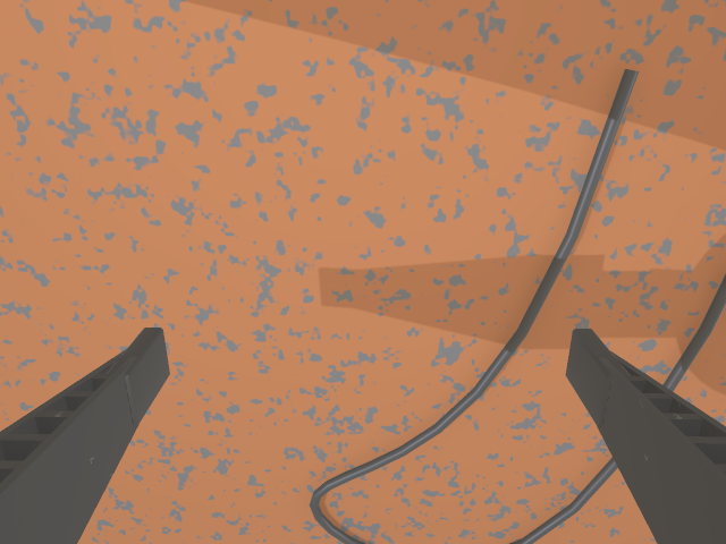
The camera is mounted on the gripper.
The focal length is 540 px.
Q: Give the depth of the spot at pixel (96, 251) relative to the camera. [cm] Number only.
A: 16.3
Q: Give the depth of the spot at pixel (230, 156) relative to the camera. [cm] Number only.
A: 15.1
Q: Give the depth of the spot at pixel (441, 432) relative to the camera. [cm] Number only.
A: 19.1
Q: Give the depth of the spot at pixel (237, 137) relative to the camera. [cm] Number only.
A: 14.9
